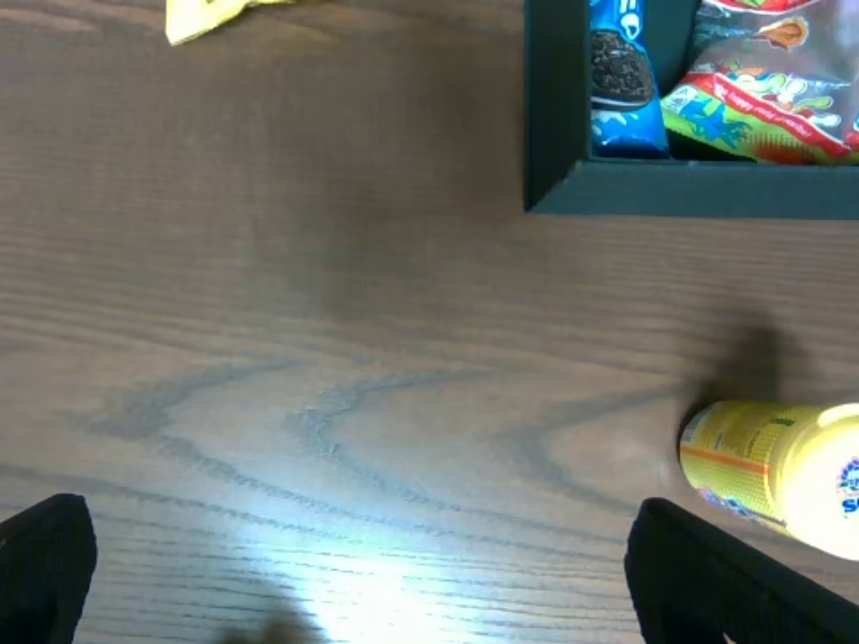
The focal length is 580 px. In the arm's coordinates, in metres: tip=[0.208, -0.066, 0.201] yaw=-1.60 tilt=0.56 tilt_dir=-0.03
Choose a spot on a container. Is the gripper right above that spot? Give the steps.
Container: at (809, 471)
Where the gripper would land: (352, 427)
Gap right in the image: about 0.170 m
Gap up in the image: about -0.008 m
Image right, in the arm's axes = (cos(yaw), sin(yaw)) = (cos(-1.60), sin(-1.60)) = (-0.029, -1.000)
Image up, in the arm's axes = (-sin(yaw), cos(yaw)) = (1.000, -0.029)
Move = gap right * image right + gap up * image up = 0.170 * (-0.029, -1.000) + (-0.008) * (1.000, -0.029) = (-0.013, -0.170) m
New position = tip + move = (0.208, -0.066) + (-0.013, -0.170) = (0.195, -0.236) m
Length of the move = sqrt((-0.013)^2 + (-0.170)^2) = 0.170 m
Lined up (within 0.02 m)? 0.170 >= 0.02, so no
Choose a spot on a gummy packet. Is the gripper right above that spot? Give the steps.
Gummy packet: at (790, 97)
Where the gripper would land: (352, 427)
Gap right in the image: about 0.204 m
Gap up in the image: about 0.159 m
Image right, in the arm's axes = (cos(yaw), sin(yaw)) = (cos(-1.60), sin(-1.60)) = (-0.029, -1.000)
Image up, in the arm's axes = (-sin(yaw), cos(yaw)) = (1.000, -0.029)
Move = gap right * image right + gap up * image up = 0.204 * (-0.029, -1.000) + 0.159 * (1.000, -0.029) = (0.153, -0.209) m
New position = tip + move = (0.208, -0.066) + (0.153, -0.209) = (0.361, -0.275) m
Length of the move = sqrt(0.153^2 + (-0.209)^2) = 0.259 m
Lined up (within 0.02 m)? 0.259 >= 0.02, so no
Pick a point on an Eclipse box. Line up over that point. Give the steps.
Eclipse box: at (578, 185)
Where the gripper would land: (352, 427)
Gap right in the image: about 0.103 m
Gap up in the image: about 0.115 m
Image right, in the arm's axes = (cos(yaw), sin(yaw)) = (cos(-1.60), sin(-1.60)) = (-0.029, -1.000)
Image up, in the arm's axes = (-sin(yaw), cos(yaw)) = (1.000, -0.029)
Move = gap right * image right + gap up * image up = 0.103 * (-0.029, -1.000) + 0.115 * (1.000, -0.029) = (0.112, -0.106) m
New position = tip + move = (0.208, -0.066) + (0.112, -0.106) = (0.320, -0.172) m
Length of the move = sqrt(0.112^2 + (-0.106)^2) = 0.154 m
Lined up before the move (within 0.02 m)? 0.154 >= 0.02, so no
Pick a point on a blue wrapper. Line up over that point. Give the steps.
Blue wrapper: at (627, 126)
Where the gripper would land: (352, 427)
Gap right in the image: about 0.122 m
Gap up in the image: about 0.139 m
Image right, in the arm's axes = (cos(yaw), sin(yaw)) = (cos(-1.60), sin(-1.60)) = (-0.029, -1.000)
Image up, in the arm's axes = (-sin(yaw), cos(yaw)) = (1.000, -0.029)
Move = gap right * image right + gap up * image up = 0.122 * (-0.029, -1.000) + 0.139 * (1.000, -0.029) = (0.135, -0.126) m
New position = tip + move = (0.208, -0.066) + (0.135, -0.126) = (0.343, -0.192) m
Length of the move = sqrt(0.135^2 + (-0.126)^2) = 0.185 m
Lined up before the move (within 0.02 m)? 0.185 >= 0.02, so no
